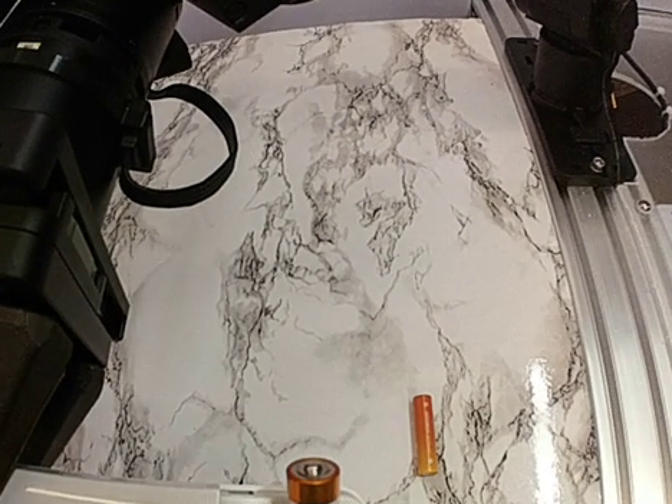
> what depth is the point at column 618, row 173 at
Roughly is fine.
~32 centimetres
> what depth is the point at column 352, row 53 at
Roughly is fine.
~47 centimetres
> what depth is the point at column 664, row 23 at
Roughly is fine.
~46 centimetres
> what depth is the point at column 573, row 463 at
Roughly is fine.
~22 centimetres
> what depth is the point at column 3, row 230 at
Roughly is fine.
~7 centimetres
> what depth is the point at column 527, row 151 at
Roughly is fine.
~36 centimetres
